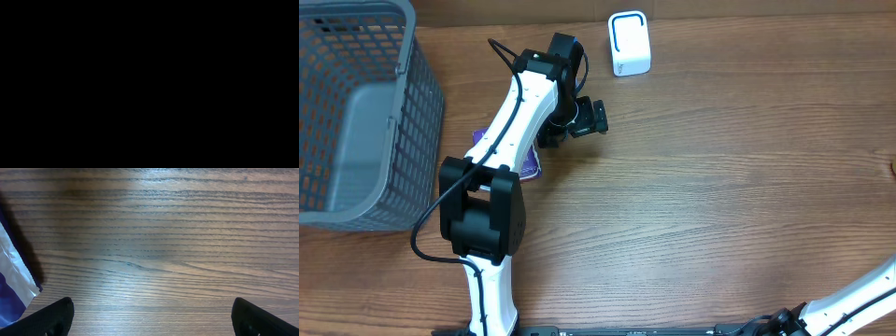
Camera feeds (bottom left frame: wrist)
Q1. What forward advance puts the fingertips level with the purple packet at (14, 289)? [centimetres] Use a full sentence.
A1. In the gripper's forward direction, the gap from the tips to the purple packet at (14, 289) measures 2.5cm.

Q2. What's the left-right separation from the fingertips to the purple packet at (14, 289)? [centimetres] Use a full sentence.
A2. The left/right gap between the gripper fingers and the purple packet at (14, 289) measures 11.0cm to the left.

